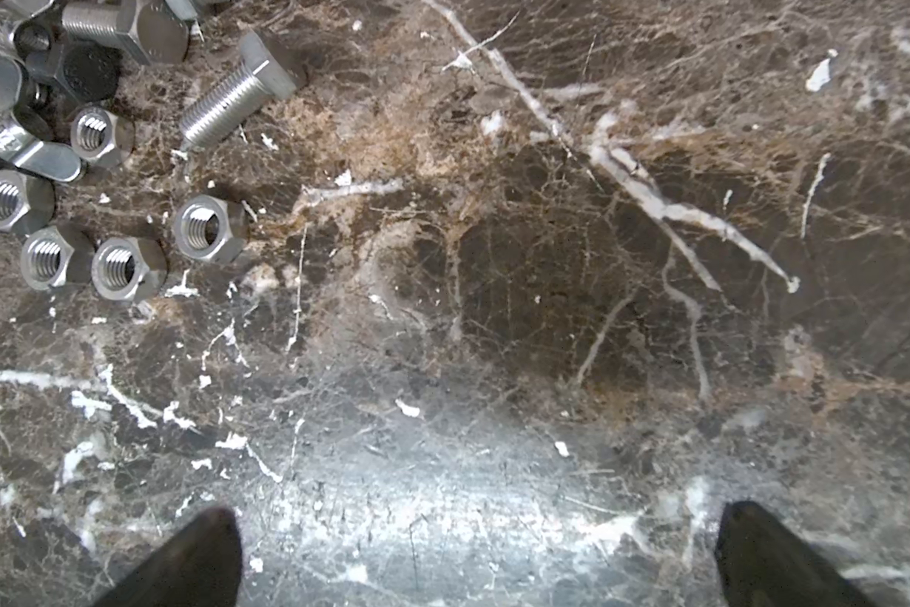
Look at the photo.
**Question:** In a list sorted by increasing x-coordinate, would an object exactly at the image centre come after or before the silver screw near (268, 77)?
**Answer:** After.

**Question:** Is the right half of the image free of the silver nut near (209, 222)?
**Answer:** Yes.

**Question:** Zoomed in at the top of this image and scrolling down, which of the silver screw near (268, 77) or the silver nut near (209, 222) comes into view first?
**Answer:** The silver screw.

